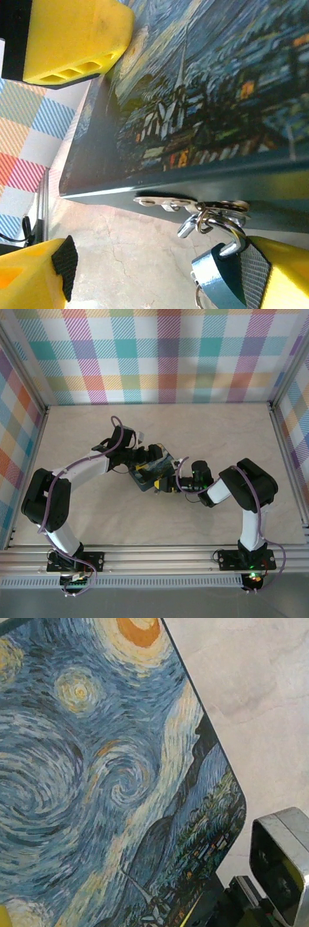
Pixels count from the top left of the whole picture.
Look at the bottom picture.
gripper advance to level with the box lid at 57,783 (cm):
2.7
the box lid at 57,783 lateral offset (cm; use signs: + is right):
-3.6
